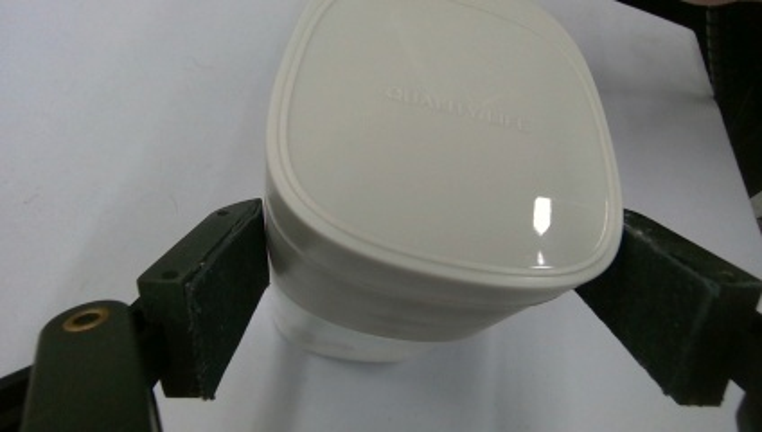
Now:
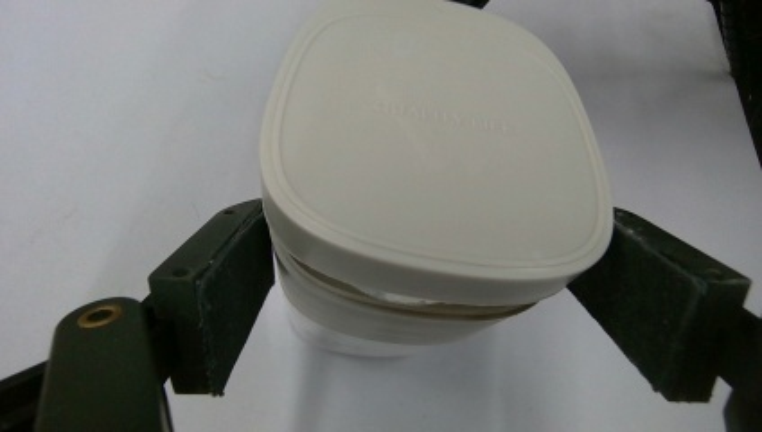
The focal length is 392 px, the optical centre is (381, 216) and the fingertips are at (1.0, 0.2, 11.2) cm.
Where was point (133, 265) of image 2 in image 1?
[101, 257]
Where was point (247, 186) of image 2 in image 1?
[232, 179]
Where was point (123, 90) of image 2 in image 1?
[101, 73]
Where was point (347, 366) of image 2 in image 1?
[331, 371]
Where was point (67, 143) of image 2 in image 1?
[33, 123]
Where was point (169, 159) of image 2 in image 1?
[148, 147]
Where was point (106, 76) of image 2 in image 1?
[85, 57]
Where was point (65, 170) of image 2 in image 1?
[29, 151]
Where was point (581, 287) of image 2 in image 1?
[588, 288]
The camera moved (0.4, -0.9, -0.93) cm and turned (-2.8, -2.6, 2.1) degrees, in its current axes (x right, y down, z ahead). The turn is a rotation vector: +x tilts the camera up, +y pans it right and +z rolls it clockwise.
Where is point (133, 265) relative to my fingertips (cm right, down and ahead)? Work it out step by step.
Same point in image 1: (101, 257)
Lens distortion: small
With the camera's turn undone = (101, 257) rotated by (2.8, 2.6, -2.1) degrees = (129, 246)
Disparity in y = 246 - 265 = -19 px
Pixels from centre = 246 - 216 = 30 px
Depth = (focal length * move down - pixels from centre * move ahead) / disparity = (392 * (-0.9) - 30 * (-0.93)) / (-19) = (-352.8 - (-27.9)) / (-19) = -324.9 / (-19) = 17.1 cm
Right of the camera = (x - centre x) * depth / focal length = (133 - 381) * 17.1 / 392 = -10.8 cm
Down from the camera = (y - centre y) * depth / focal length = (265 - 216) * 17.1 / 392 = 2.1 cm
Offset = (right, down, depth) - fingertips = (-10.8, 2.1, 17.1) - (1.0, 0.2, 11.2) = (-11.8, 1.9, 5.9) cm
Between the fingers? no
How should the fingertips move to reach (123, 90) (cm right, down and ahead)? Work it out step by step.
Same point in image 1: (101, 73)
Lens distortion: small
With the camera's turn undone = (101, 73) rotated by (2.8, 2.6, -2.1) degrees = (117, 66)
Disparity in y = 66 - 90 = -24 px
Pixels from centre = 66 - 216 = -150 px
Depth = (focal length * move down - pixels from centre * move ahead) / disparity = (392 * (-0.9) - (-150) * (-0.93)) / (-24) = (-352.8 - 139.5) / (-24) = -492.3 / (-24) = 20.5 cm
Right of the camera: about -13.7 cm
Down from the camera: about -6.6 cm
Offset = (right, down, depth) - fingertips = (-13.7, -6.6, 20.5) - (1.0, 0.2, 11.2) = (-14.7, -6.8, 9.3) cm
Between the fingers? no
